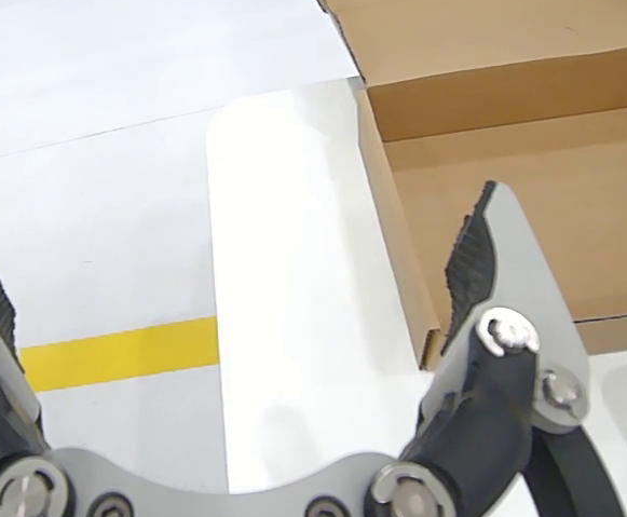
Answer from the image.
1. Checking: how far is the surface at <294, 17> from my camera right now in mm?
1613 mm
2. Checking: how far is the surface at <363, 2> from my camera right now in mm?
550 mm
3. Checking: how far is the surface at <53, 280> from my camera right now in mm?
1187 mm
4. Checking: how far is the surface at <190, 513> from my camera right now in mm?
61 mm
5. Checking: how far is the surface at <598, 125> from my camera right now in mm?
474 mm
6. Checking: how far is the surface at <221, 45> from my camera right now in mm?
1570 mm
